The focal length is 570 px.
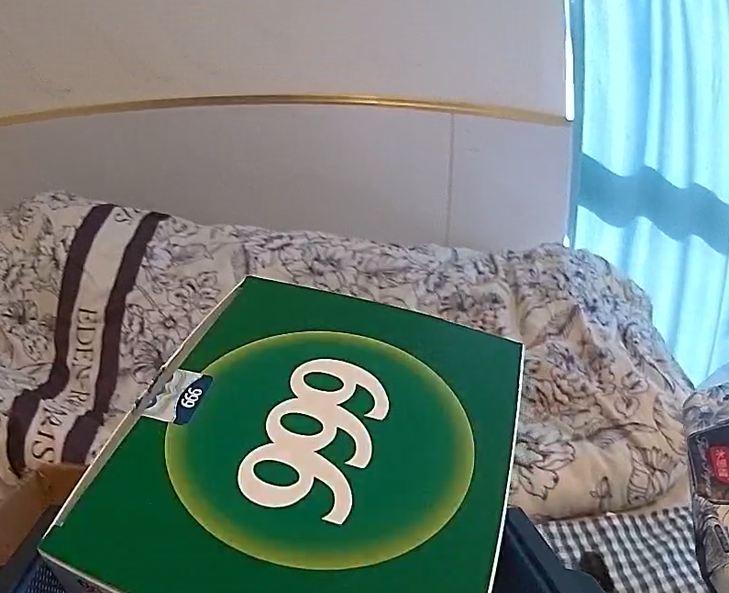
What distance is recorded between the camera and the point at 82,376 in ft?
2.695

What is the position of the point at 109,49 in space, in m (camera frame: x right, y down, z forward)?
(-0.642, -0.675, 1.286)

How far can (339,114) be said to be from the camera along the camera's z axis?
4.470 feet

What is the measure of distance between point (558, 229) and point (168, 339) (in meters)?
1.061

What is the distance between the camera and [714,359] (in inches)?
65.09

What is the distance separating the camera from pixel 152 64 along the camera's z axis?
1305 millimetres

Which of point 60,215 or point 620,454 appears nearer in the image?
point 620,454

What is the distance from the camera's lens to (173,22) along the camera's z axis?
1.287m

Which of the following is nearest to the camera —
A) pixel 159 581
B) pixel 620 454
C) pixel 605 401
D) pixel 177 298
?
pixel 159 581

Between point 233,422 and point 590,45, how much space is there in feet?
5.420

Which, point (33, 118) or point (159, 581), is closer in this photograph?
point (159, 581)

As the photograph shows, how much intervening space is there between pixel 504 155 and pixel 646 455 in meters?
0.935

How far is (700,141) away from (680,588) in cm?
144.2

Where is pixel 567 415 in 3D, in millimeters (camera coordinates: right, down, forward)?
(286, 157, 741)

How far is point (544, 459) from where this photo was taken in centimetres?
67.8

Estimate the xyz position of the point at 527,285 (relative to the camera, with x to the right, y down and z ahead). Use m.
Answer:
(0.282, -0.024, 0.948)

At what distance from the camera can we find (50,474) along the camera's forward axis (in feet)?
1.562

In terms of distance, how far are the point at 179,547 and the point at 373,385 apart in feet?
0.171

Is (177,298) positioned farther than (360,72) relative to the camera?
No

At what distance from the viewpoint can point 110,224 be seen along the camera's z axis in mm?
958

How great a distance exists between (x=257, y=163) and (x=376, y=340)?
1311 millimetres

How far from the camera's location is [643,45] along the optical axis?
1420 millimetres

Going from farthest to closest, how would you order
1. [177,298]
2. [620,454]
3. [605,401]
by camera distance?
1. [177,298]
2. [605,401]
3. [620,454]
